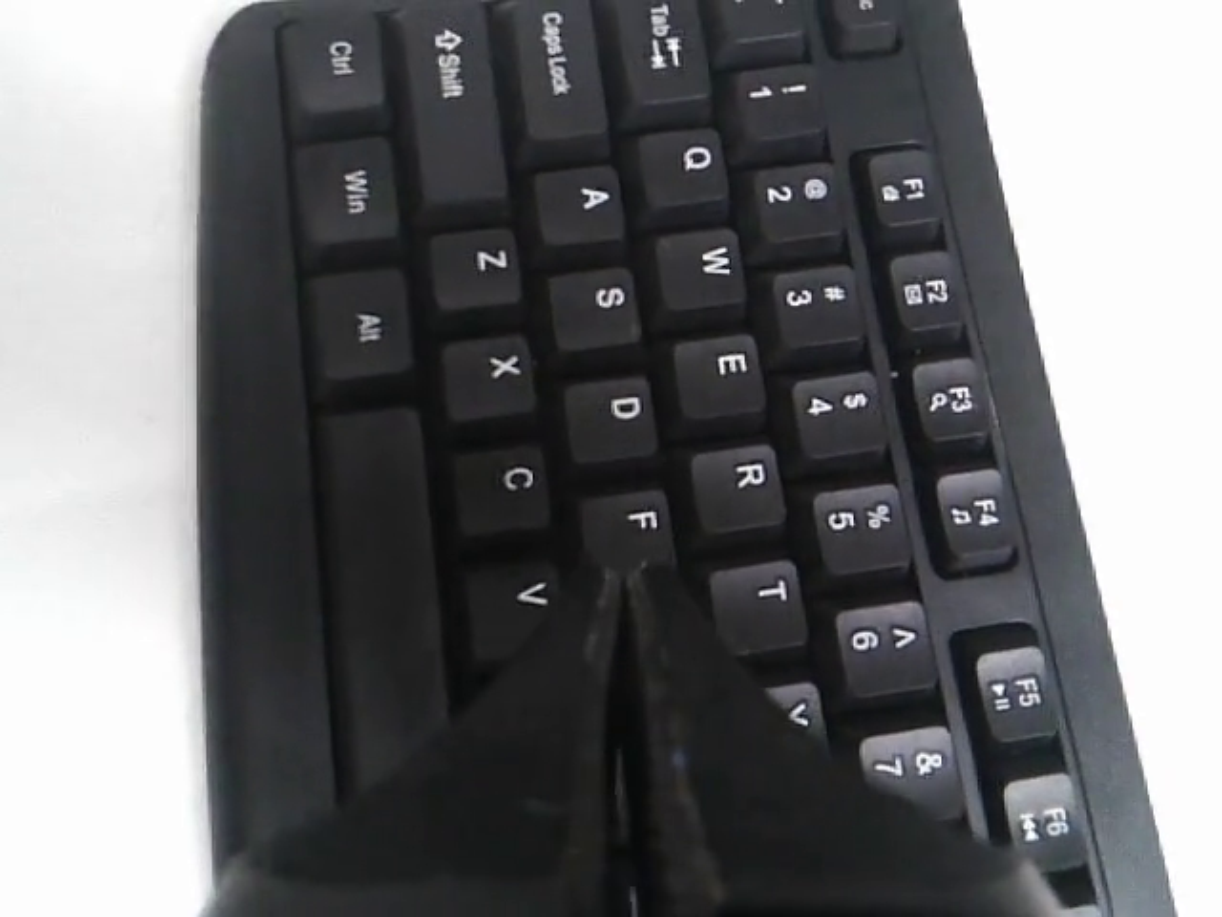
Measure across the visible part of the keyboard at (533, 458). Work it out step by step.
Real size ≈ 14.5 cm
Edge pixels: (201, 458), (1064, 458)
Size in the image = 1064 - 201 = 863 px
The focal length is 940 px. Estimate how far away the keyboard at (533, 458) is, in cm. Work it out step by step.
Distance from the camera = focal length · real size / size in the image = 940 · 14.5 / 863 = 15.8 cm
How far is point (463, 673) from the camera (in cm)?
14.5
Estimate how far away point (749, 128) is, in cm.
16.6
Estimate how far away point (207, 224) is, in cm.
16.5
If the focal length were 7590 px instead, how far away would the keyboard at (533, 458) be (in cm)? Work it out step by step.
Distance from the camera = focal length · real size / size in the image = 7590 · 14.5 / 863 = 127.5 cm
